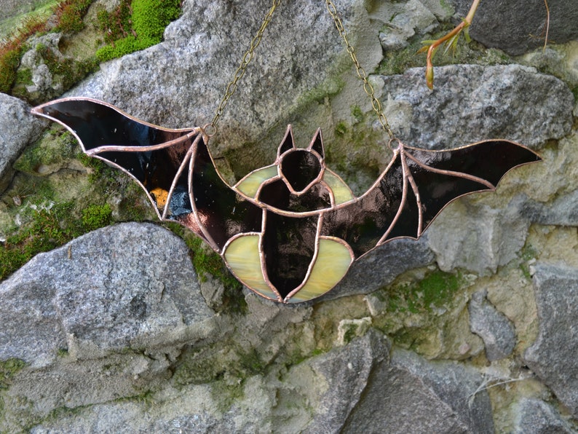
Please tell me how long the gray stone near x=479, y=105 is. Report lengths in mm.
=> 126 mm
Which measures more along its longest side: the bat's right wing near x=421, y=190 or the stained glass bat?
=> the stained glass bat
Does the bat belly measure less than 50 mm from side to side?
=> yes
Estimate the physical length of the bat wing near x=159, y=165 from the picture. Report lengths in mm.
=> 148 mm
